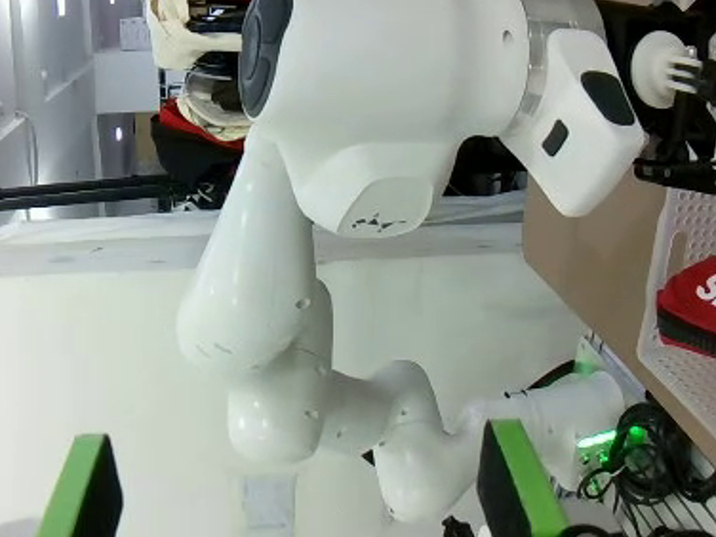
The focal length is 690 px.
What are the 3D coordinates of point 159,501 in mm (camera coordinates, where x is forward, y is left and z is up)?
(2195, 662, -801)

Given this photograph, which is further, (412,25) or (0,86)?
(0,86)

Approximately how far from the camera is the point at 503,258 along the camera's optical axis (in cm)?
212.0

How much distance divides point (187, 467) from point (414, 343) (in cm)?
83.9

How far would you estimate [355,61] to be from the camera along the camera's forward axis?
0.300 metres

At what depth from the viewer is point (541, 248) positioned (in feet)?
3.290

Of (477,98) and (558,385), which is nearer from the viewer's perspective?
(477,98)

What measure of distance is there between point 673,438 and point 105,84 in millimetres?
5338

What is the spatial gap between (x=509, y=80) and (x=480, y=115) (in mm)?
22

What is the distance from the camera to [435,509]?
0.920 meters

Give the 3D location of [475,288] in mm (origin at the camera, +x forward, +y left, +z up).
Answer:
(2139, -366, -63)

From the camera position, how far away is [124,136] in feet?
17.704

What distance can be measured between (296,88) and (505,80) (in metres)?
0.100

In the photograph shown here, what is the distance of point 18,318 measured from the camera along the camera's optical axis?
1.835 metres

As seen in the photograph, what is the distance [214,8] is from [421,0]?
1.581 metres

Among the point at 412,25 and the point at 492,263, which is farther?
the point at 492,263

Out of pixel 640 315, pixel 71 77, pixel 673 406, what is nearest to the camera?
pixel 673 406

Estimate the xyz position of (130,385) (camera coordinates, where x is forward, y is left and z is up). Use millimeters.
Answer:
(1985, 679, -358)

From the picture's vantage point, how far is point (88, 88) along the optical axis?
510.7 cm

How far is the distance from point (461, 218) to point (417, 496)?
1580 mm

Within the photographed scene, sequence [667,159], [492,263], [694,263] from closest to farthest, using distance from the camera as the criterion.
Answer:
[667,159] → [694,263] → [492,263]

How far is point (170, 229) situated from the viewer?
2.246 meters

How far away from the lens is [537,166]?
1.144 feet
